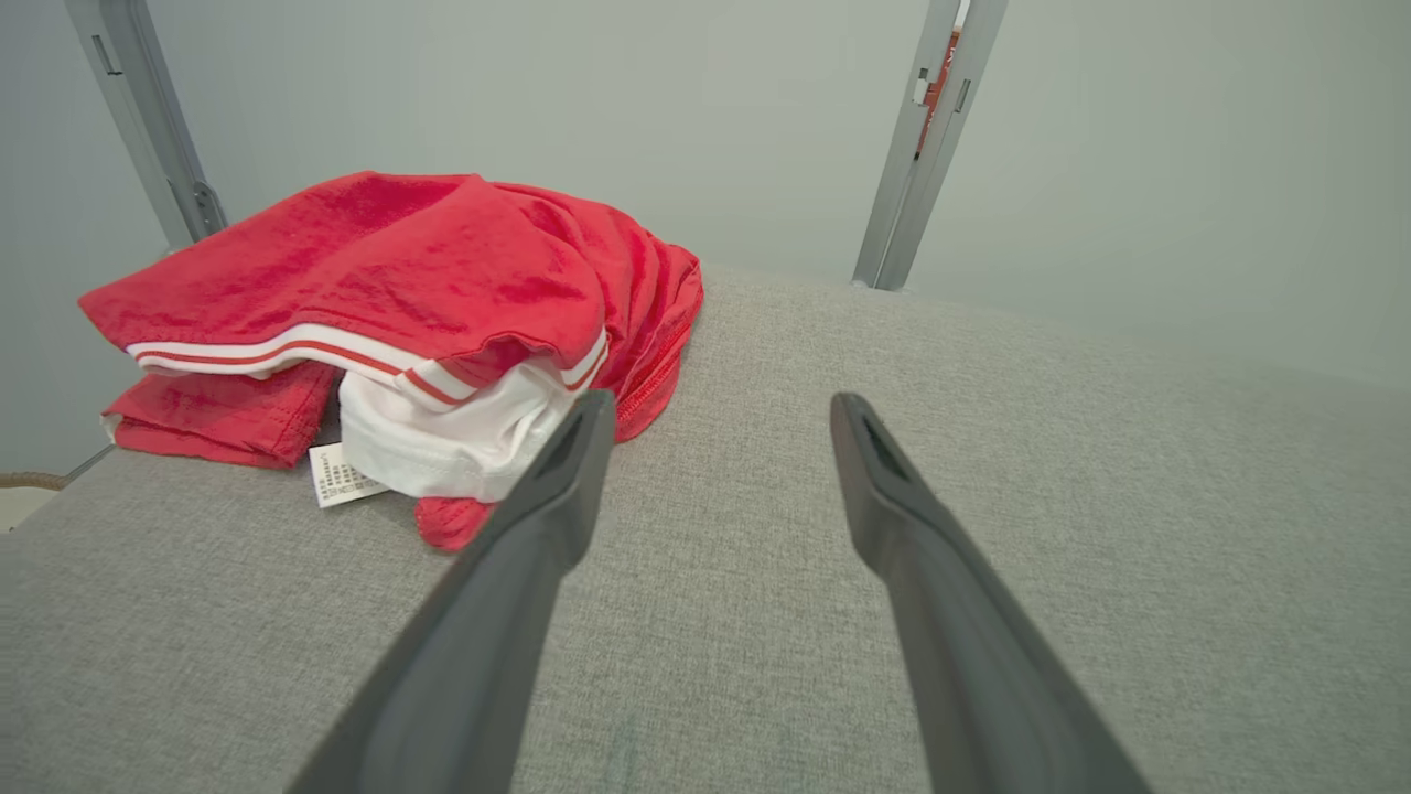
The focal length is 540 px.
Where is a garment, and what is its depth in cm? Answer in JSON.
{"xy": [419, 287], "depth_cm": 22.6}
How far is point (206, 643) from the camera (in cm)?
17.3
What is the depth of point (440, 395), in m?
0.200
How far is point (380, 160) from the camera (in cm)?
74.4
